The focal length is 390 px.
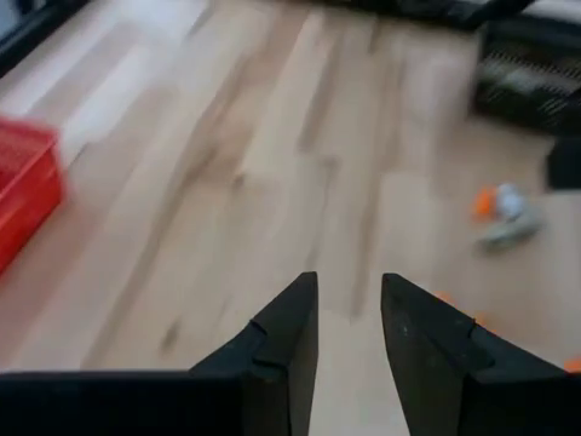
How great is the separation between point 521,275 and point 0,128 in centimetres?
42.6

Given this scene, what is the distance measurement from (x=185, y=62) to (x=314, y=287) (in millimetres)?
426

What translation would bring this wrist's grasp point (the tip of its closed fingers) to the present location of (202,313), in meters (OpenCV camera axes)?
(-0.080, 0.048, 0.176)

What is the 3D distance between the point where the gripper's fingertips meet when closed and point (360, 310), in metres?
0.190

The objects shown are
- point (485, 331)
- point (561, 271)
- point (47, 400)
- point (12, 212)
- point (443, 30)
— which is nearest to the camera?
point (47, 400)

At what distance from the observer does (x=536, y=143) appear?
15.78 inches

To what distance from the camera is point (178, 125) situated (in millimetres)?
394

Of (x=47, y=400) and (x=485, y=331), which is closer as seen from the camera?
(x=47, y=400)

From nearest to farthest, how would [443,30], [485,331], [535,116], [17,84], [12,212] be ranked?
[485,331]
[12,212]
[535,116]
[17,84]
[443,30]

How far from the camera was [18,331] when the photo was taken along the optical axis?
27.3 cm

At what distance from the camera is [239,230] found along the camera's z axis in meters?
0.326

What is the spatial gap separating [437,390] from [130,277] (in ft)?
0.893

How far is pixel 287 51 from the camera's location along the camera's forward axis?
1.560 feet

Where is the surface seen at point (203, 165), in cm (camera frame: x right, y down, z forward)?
(-7.8, -4.8, 36.5)

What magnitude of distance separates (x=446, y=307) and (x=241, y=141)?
1.076 feet

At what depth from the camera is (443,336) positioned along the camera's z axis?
6.8cm

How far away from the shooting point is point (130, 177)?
35.4 centimetres

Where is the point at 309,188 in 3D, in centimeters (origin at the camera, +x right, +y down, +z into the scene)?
(1.7, -2.7, 35.4)

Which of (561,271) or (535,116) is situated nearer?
(561,271)

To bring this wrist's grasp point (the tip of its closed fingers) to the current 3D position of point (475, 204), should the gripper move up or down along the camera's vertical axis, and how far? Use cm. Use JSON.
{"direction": "up", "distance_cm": 3.3}

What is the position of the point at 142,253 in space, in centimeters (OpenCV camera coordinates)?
(-11.4, 2.8, 31.1)

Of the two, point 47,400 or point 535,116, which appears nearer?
point 47,400

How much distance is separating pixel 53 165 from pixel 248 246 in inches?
6.30

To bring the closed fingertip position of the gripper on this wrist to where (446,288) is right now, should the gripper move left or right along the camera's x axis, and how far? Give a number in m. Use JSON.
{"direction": "right", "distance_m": 0.106}

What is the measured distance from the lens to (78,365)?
0.859 ft

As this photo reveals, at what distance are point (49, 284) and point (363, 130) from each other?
30.6 centimetres

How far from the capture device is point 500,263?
1.035ft
